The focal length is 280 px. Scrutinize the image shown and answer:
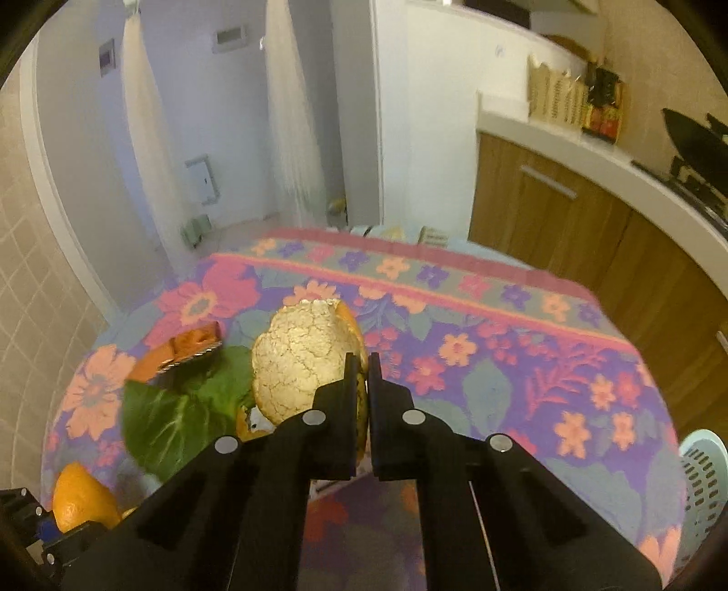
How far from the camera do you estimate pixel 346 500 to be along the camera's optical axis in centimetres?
11.8

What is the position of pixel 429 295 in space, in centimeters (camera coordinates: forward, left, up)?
(22.3, -5.4, 0.0)

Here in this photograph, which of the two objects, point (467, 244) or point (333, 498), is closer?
point (333, 498)

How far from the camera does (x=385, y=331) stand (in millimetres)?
201

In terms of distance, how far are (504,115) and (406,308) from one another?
50.9 cm

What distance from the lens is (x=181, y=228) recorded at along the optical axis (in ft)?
2.55

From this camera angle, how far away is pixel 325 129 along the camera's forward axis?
736 millimetres

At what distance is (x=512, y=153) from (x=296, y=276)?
49.8 cm

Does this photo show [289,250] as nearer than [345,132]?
Yes

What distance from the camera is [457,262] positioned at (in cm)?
25.0

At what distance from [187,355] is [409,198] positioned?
566 mm

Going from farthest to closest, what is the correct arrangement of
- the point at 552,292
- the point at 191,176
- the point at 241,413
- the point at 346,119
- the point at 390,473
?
the point at 191,176
the point at 346,119
the point at 552,292
the point at 241,413
the point at 390,473

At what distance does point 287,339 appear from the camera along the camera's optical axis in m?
0.12

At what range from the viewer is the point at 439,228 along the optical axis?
681 mm

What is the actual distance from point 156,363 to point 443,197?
2.118 feet

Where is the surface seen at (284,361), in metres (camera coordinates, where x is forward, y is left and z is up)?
(0.114, 0.033, -0.028)

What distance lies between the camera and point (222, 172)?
1604mm

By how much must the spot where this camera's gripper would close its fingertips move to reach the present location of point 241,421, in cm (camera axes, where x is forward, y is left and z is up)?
(0.2, 6.7, -3.2)

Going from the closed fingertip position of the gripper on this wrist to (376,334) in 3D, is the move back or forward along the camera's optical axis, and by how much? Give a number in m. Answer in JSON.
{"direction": "forward", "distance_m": 0.069}

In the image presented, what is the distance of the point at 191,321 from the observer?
0.742 feet

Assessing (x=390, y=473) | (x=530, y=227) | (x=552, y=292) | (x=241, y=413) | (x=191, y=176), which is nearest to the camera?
(x=390, y=473)

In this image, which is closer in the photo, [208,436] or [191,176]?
[208,436]

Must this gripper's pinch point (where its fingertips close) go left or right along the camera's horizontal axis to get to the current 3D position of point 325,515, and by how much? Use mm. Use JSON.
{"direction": "left", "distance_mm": 21}

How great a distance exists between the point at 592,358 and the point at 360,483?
0.608ft

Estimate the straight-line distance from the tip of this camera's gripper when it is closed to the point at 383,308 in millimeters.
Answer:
93

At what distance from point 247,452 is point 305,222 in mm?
902

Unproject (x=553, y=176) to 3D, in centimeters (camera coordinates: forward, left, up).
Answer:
(38.3, -34.1, 21.3)
